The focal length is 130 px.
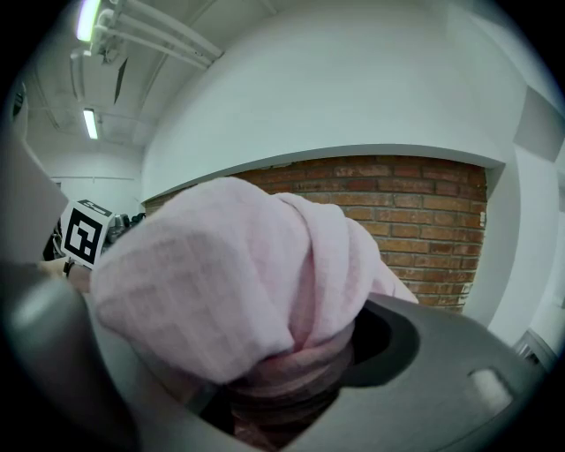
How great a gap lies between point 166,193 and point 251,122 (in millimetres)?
1837

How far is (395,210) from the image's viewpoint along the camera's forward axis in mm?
430

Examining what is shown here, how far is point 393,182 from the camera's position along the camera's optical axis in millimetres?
424

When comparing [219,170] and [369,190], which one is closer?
[369,190]

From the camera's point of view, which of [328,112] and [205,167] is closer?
[328,112]

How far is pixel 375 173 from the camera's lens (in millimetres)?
453

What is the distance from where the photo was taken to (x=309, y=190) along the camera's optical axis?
0.591m

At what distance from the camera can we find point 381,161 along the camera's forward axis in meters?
0.435

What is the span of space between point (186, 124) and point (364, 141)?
4.637 feet

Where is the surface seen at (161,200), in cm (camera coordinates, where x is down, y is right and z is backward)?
(-35.3, -201.2, -169.2)

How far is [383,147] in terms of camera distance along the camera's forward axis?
0.344 m

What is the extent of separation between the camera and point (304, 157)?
50.7cm

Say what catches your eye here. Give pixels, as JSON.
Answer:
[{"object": "pink cloth garment", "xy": [221, 283]}]

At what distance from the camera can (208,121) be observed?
2.323ft

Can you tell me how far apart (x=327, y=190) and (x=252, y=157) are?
1.198 ft

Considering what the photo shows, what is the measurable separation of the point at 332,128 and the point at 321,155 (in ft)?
0.372

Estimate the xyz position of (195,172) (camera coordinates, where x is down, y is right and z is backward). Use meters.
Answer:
(-0.353, -0.633, -0.807)
